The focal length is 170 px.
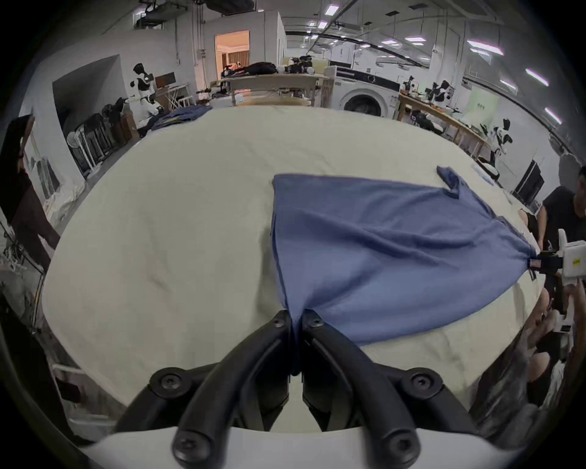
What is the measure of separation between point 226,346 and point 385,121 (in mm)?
1101

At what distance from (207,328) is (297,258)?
122 millimetres

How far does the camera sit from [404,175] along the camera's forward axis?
1.137 ft

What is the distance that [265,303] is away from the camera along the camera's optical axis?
16.9 centimetres

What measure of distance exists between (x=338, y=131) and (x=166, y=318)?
2.037 ft

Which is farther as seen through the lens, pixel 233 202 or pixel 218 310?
pixel 233 202

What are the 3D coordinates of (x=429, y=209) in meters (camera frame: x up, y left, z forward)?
(0.047, -0.253, 0.256)

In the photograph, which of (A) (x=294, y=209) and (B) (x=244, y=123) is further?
(B) (x=244, y=123)

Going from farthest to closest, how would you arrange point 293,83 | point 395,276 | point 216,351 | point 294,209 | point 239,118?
point 293,83 > point 239,118 > point 294,209 > point 395,276 > point 216,351

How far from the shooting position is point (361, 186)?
0.276 m

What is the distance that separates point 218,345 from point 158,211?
24.3 cm

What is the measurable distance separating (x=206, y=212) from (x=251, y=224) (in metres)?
0.080

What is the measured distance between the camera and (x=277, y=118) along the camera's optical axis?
1.807 feet

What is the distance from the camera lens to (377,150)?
0.416m

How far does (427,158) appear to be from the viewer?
0.450 meters

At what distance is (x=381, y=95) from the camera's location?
1.017 meters

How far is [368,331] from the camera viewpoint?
143 mm

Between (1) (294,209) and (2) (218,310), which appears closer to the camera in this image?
(2) (218,310)

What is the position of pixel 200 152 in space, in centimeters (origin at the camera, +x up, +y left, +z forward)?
(21.1, 23.5, 37.1)

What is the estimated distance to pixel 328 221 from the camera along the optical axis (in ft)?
0.679

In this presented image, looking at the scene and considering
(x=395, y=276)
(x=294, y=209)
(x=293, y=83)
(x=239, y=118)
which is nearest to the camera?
(x=395, y=276)

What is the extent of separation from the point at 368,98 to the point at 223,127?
51.75 inches

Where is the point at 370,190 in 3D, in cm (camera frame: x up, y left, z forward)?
(7.4, -13.0, 26.9)
